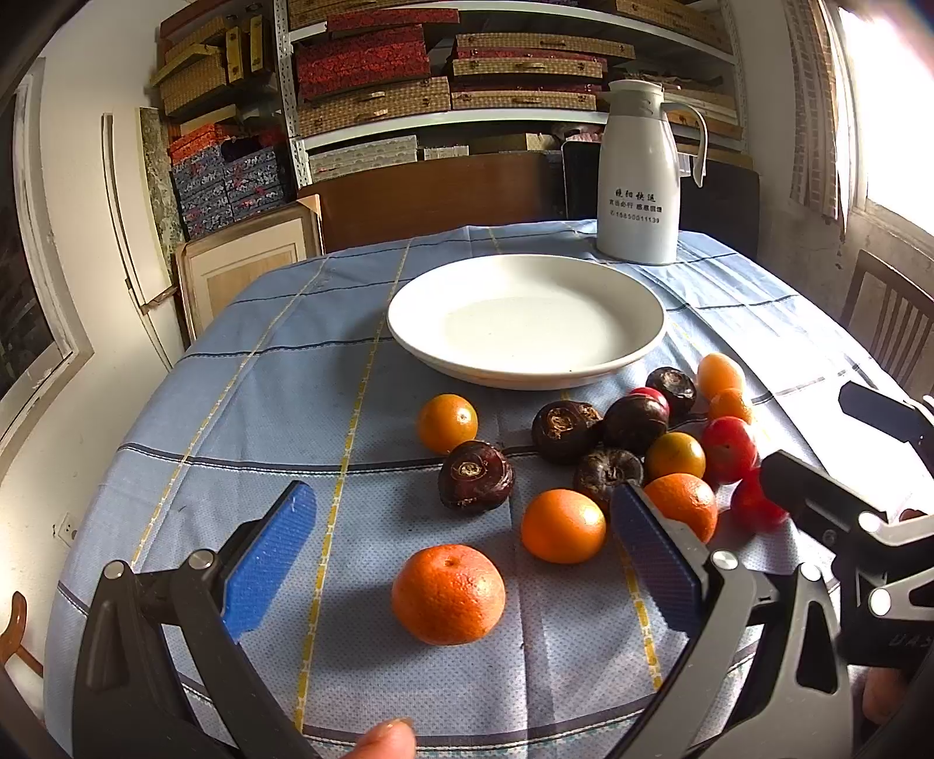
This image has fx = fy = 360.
Towing the large orange at 449,591 and the smaller orange at 449,417 away from the lens together, is the large orange at 449,591 the trailing one?
=> yes
If the gripper ignored the item closer to the image's bottom edge, which of the smaller orange at 449,417 or the large orange at 449,591 would it pick?
=> the smaller orange
If a printer prints this photo starting from its bottom edge, which of the smaller orange at 449,417 or the large orange at 449,591 gets printed first?
=> the large orange
